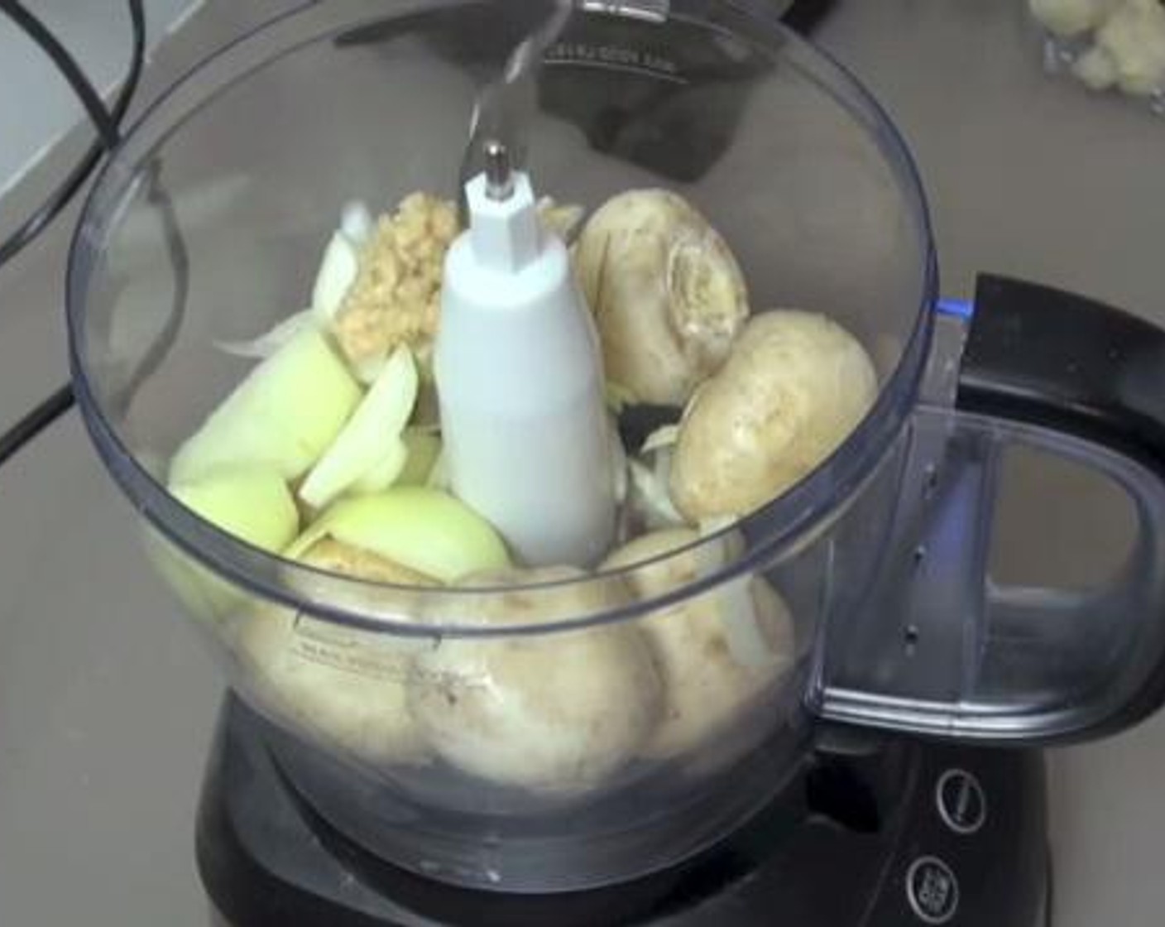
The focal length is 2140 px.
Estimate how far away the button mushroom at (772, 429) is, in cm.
49.5
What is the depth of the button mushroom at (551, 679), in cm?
46.4
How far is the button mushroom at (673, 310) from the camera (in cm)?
53.8
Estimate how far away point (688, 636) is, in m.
0.489
